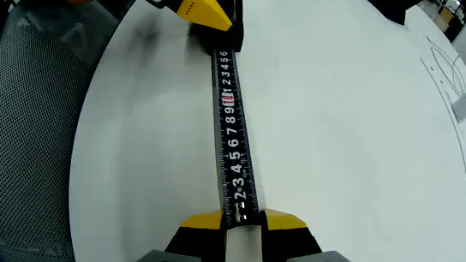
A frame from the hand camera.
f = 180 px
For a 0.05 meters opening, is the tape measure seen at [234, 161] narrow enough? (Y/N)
Y
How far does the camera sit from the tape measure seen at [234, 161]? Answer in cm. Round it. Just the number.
13
